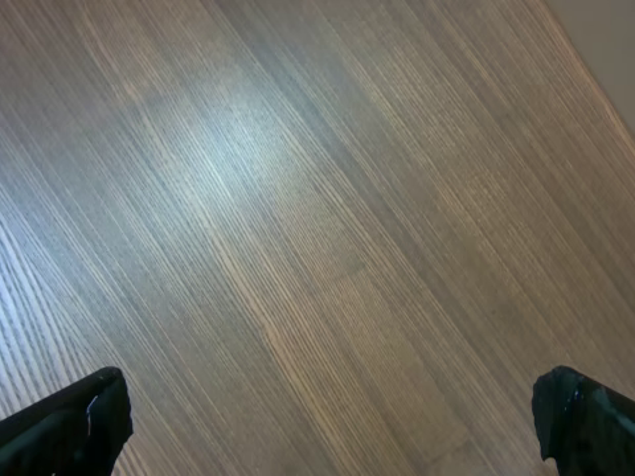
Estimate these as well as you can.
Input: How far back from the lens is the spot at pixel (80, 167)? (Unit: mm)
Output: 349 millimetres
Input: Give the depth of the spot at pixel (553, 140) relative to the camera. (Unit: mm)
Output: 378 millimetres
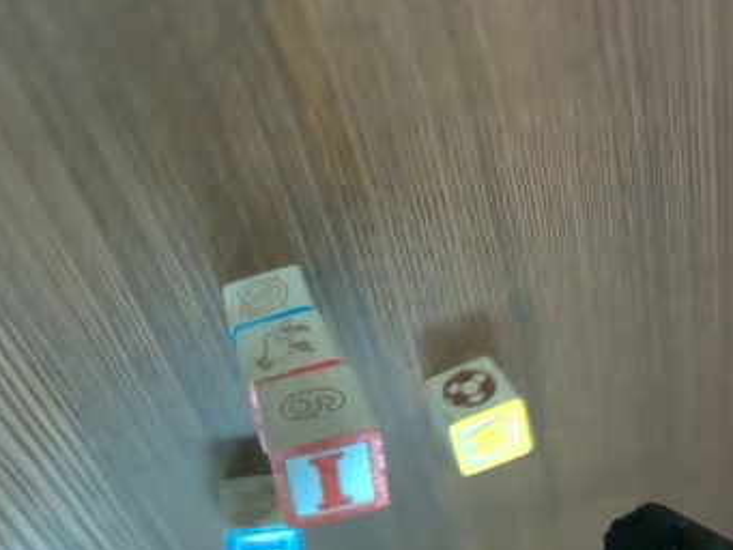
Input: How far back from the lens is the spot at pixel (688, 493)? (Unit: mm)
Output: 369 millimetres
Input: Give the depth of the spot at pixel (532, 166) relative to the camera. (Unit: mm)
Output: 261 millimetres
